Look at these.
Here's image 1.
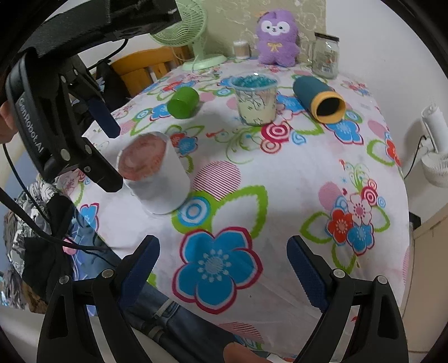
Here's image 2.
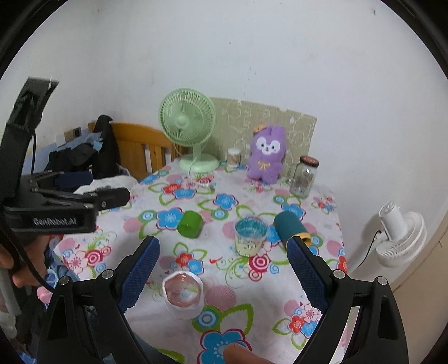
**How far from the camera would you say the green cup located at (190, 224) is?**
~37.9 cm.

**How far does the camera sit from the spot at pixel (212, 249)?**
~37.8 cm.

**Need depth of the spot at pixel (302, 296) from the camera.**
~28.0 cm.

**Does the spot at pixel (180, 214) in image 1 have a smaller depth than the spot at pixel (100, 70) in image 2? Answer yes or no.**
Yes.

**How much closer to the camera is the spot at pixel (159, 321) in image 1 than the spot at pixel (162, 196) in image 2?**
28.5 cm.

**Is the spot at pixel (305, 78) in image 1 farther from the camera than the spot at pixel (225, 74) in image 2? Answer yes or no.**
No.

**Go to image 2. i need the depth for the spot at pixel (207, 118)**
~53.7 cm.

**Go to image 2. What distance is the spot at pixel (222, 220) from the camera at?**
~46.4 cm.

